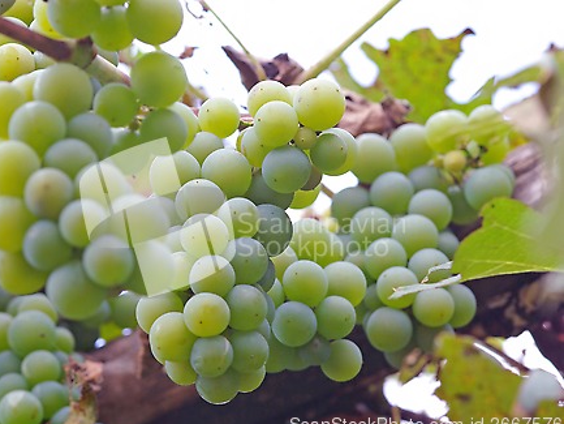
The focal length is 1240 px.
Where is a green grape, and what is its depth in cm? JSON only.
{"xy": [73, 292], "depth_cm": 30.6}
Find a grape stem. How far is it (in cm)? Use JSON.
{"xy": [61, 50], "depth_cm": 34.0}
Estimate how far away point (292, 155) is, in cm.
40.0
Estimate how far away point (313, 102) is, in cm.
40.3
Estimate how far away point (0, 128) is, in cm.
33.4
